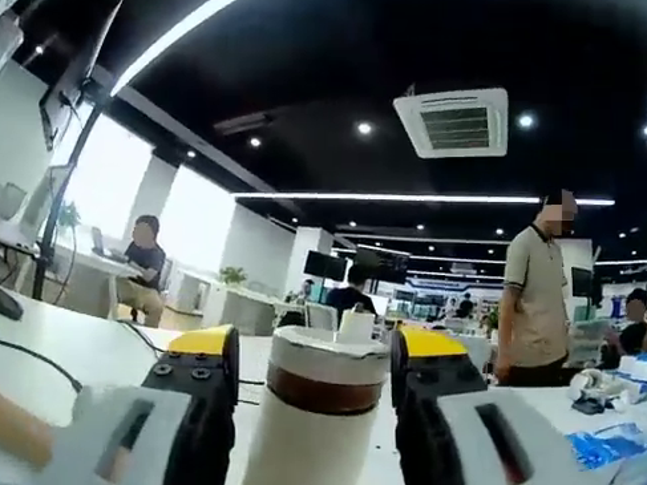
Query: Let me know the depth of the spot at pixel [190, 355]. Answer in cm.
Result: 8.7 centimetres
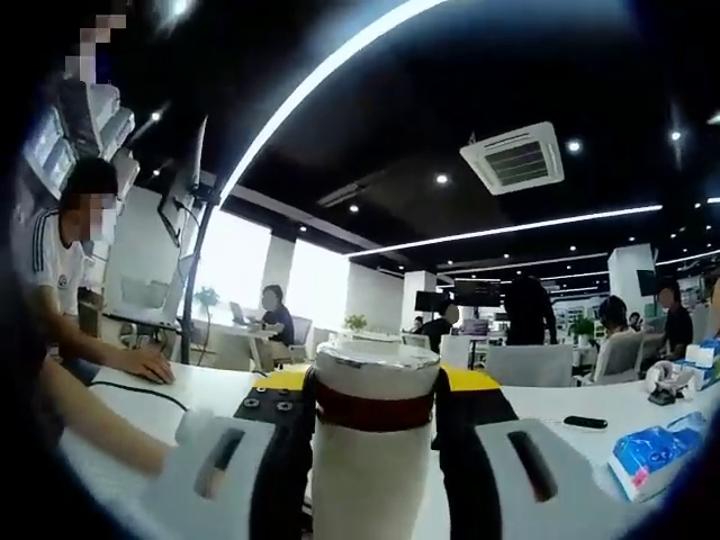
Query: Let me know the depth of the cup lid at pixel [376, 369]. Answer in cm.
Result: 8.7 centimetres
